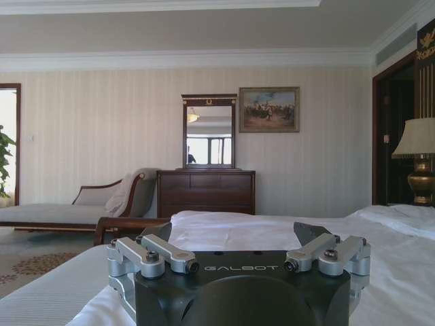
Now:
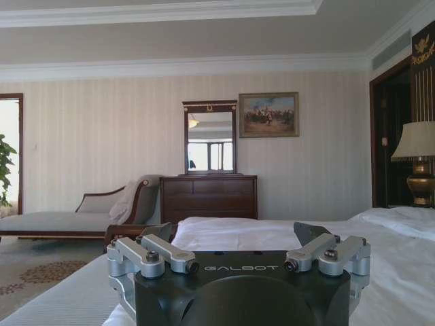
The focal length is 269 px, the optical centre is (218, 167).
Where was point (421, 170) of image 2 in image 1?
[423, 168]
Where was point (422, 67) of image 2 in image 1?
[427, 62]
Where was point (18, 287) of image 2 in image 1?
[9, 278]
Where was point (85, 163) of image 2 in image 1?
[82, 155]
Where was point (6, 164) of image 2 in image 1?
[4, 155]
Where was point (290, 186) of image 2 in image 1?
[289, 182]
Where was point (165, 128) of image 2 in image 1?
[164, 121]
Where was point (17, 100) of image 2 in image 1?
[15, 90]
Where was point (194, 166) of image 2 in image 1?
[193, 160]
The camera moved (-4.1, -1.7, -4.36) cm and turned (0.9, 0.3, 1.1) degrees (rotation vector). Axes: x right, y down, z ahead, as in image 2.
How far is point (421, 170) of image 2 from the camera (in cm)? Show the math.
Same point in image 1: (423, 168)
Lens distortion: small
Without the rotation = (423, 168) rotated by (-0.9, -0.3, -1.1) degrees = (421, 168)
Parallax in y = 168 - 170 = -2 px, too small to triangulate
Depth by eye ~ 225.4 cm
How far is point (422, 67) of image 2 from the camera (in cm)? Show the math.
Same point in image 1: (427, 62)
Lens distortion: small
Without the rotation = (427, 62) rotated by (-0.9, -0.3, -1.1) degrees = (422, 63)
Parallax in y = 63 - 67 = -4 px, too small to triangulate
Depth by eye ~ 252.0 cm
